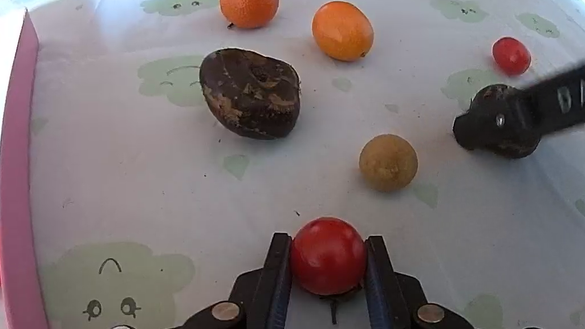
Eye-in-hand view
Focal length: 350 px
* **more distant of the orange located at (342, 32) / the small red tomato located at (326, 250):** The orange.
